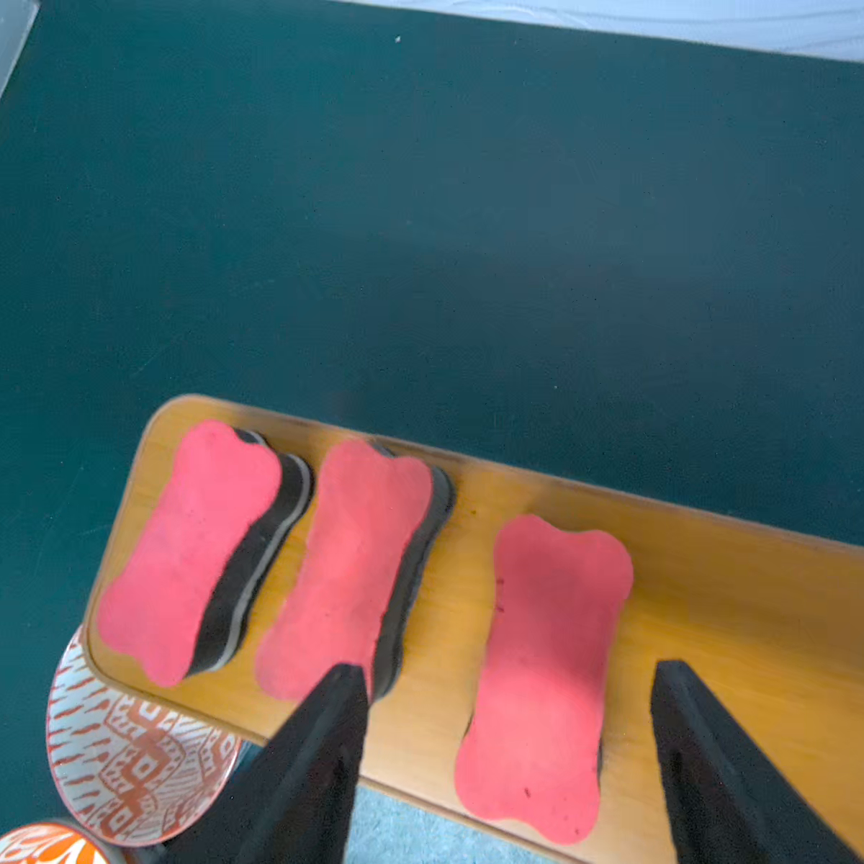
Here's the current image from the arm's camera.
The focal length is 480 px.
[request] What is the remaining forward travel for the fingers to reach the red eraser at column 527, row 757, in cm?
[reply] Around 1.2 cm forward.
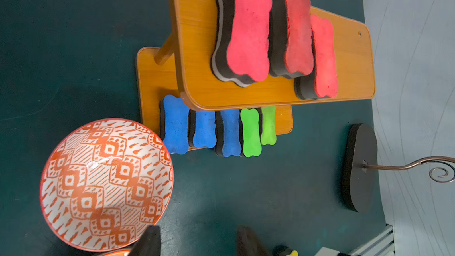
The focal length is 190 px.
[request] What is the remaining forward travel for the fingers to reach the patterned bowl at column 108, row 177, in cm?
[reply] Around 11.0 cm forward.
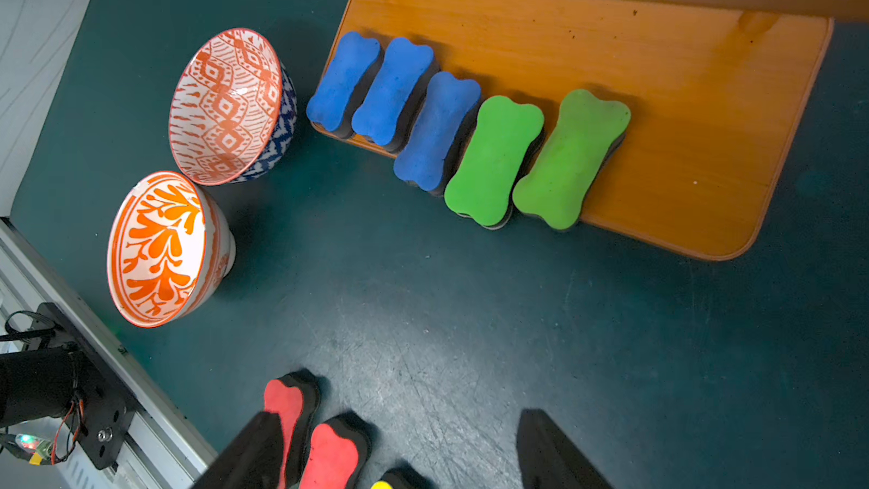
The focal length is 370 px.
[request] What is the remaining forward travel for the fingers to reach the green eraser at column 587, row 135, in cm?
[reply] Around 14.3 cm forward.
